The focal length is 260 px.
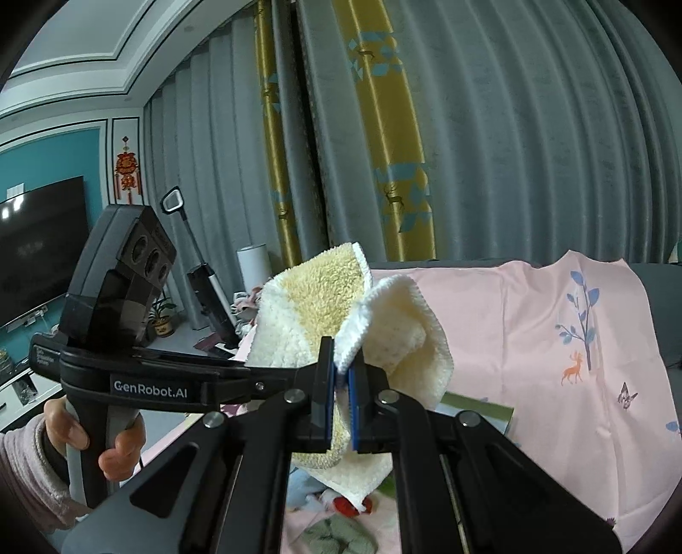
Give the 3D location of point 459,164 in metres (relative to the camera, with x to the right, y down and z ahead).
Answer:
(0.442, -0.433, 0.855)

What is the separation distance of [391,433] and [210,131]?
190.9 cm

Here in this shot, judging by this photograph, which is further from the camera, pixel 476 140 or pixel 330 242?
pixel 330 242

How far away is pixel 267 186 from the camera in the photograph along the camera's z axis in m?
1.323

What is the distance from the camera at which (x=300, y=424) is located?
0.226 ft

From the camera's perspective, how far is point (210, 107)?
133.8 cm

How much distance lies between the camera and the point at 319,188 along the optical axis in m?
1.230

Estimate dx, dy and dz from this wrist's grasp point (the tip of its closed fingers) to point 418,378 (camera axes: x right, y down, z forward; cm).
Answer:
(4.0, 1.8, 0.1)

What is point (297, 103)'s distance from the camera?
108.9 centimetres

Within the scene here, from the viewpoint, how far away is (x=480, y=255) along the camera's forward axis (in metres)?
0.928

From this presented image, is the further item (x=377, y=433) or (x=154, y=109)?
(x=154, y=109)

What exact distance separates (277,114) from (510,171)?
1.115 meters

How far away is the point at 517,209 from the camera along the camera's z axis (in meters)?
0.796

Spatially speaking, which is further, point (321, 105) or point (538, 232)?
point (321, 105)

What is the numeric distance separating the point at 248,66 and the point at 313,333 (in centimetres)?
171.2

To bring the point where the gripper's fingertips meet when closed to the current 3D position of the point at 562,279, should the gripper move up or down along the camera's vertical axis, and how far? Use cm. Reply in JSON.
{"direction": "up", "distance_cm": 3.4}

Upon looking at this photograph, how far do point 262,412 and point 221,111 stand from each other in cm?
182.8

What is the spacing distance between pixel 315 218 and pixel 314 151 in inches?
13.40

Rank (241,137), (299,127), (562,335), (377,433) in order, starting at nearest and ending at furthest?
1. (377,433)
2. (562,335)
3. (299,127)
4. (241,137)

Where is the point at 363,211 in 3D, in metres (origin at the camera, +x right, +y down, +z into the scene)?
(0.091, -0.296, 1.131)

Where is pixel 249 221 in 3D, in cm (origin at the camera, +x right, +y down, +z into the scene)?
(-53.9, -32.7, 141.7)

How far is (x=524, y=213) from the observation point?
0.782m

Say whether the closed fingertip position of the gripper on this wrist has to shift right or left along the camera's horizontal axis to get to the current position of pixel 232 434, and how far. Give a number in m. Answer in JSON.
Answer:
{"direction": "left", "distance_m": 0.034}

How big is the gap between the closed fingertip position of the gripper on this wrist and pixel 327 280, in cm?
4.1

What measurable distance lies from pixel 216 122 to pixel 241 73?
1.196ft

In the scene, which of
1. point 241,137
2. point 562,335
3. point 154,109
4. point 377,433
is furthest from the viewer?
point 154,109

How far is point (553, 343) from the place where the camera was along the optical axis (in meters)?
0.432
